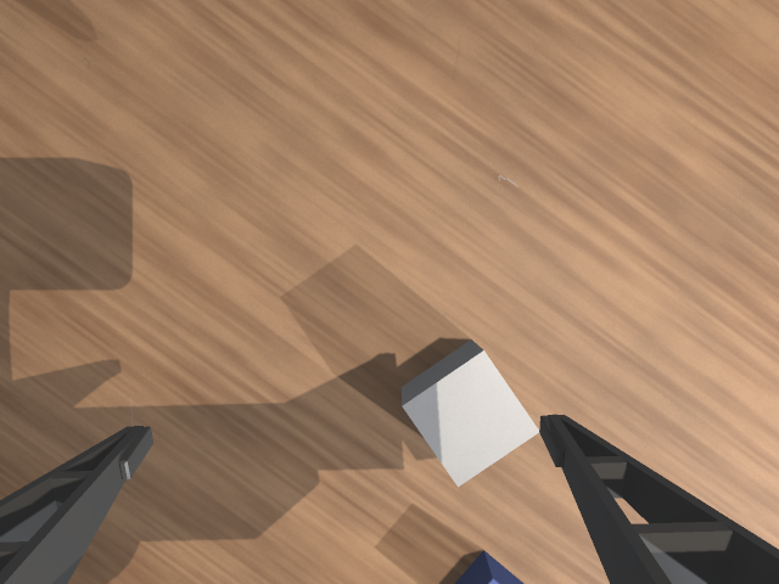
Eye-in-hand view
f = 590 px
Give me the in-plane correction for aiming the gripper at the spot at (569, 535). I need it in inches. Shift it 3.3 in to the right and 3.7 in down.
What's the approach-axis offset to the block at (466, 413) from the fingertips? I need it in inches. Still 2.3 in.
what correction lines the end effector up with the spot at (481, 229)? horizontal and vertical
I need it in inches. I'd say 1.9 in to the right and 0.9 in up.
